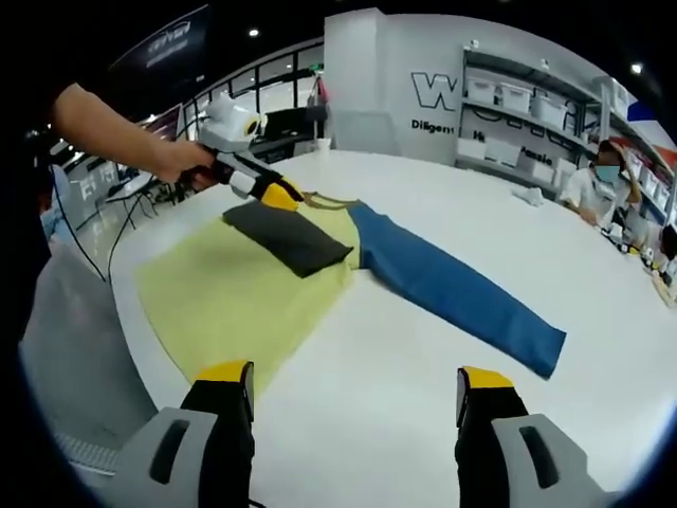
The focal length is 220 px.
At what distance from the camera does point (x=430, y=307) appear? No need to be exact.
241 millimeters

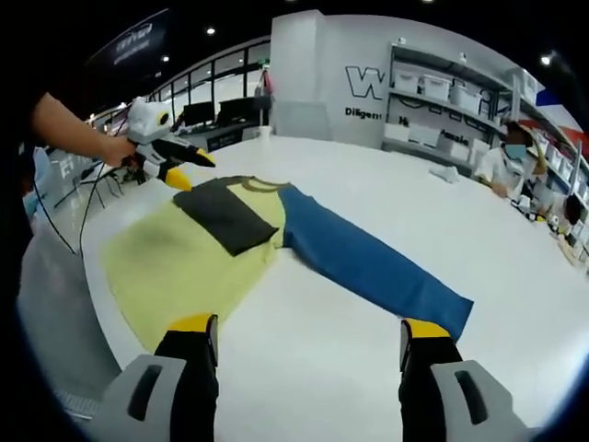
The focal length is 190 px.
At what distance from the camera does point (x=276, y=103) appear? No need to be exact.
1134 millimeters

